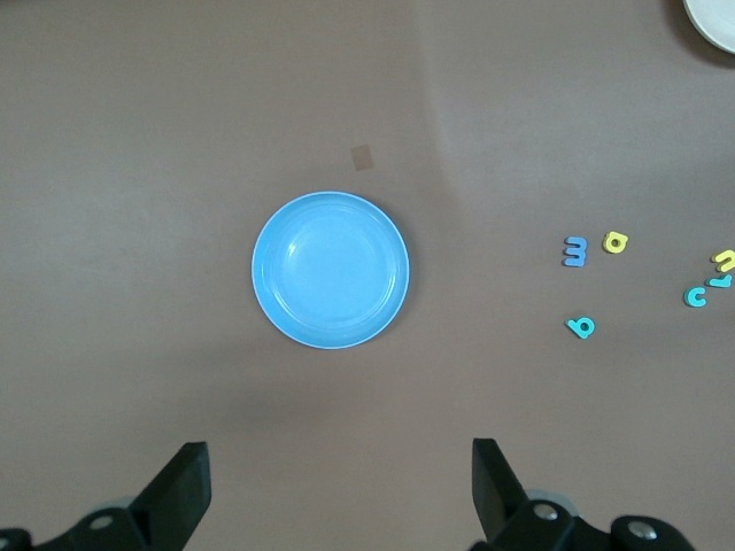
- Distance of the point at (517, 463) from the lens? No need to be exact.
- 59 centimetres.
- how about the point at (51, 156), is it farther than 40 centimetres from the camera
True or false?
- True.
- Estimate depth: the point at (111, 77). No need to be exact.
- 57 centimetres.
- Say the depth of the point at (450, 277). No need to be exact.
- 57 centimetres.
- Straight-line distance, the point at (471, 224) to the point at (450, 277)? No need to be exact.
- 7 centimetres.
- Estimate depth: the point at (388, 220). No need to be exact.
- 55 centimetres.
